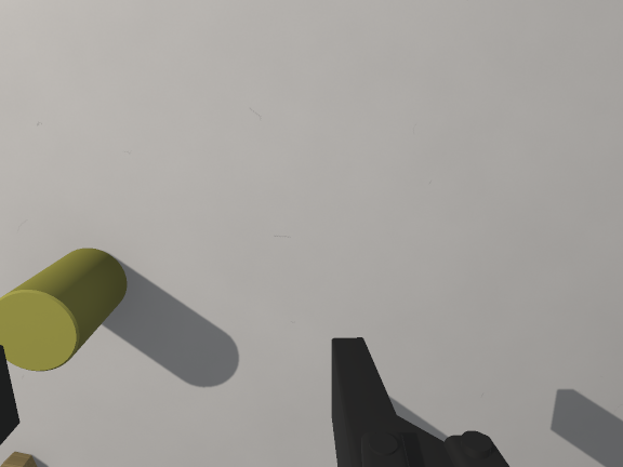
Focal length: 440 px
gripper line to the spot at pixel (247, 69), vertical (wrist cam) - Up by 8.3 centimetres
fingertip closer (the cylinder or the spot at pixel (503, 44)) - The cylinder
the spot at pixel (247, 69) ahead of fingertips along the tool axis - 10.8 centimetres
